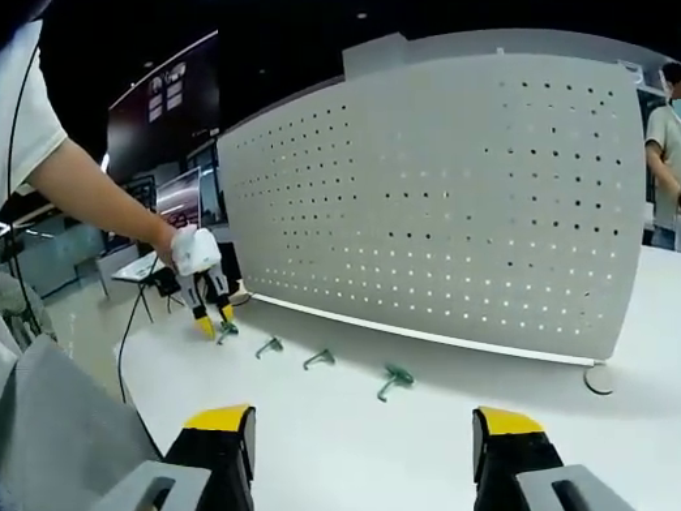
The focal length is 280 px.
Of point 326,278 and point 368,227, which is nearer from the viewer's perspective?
point 368,227

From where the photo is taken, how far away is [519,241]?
0.855ft

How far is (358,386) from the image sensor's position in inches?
11.87

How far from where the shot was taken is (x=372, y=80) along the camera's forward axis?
0.30 meters

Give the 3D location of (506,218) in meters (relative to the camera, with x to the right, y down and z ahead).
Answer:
(0.182, -0.045, 0.263)

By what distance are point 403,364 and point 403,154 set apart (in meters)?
0.26

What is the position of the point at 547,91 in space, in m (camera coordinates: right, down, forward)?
(0.209, -0.180, 0.189)

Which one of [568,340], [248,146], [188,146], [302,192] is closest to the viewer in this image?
[568,340]

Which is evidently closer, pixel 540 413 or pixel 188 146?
pixel 540 413

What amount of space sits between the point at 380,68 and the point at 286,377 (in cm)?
302.3

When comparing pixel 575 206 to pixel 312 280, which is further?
pixel 312 280

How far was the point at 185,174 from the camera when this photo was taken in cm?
81.2

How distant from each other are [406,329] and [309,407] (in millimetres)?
185

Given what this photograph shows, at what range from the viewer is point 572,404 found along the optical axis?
0.19 m

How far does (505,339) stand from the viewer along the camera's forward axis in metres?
0.30

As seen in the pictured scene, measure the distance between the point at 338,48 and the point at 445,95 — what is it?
129.01 inches

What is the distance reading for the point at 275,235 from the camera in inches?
19.67

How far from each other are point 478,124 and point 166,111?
853mm

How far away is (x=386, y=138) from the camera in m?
0.32

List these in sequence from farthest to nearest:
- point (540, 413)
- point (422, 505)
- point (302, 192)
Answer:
point (302, 192) > point (540, 413) > point (422, 505)

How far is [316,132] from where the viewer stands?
380 mm

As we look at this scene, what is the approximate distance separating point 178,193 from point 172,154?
176mm

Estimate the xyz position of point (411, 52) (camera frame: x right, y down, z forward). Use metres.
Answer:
(0.714, -2.235, 2.333)
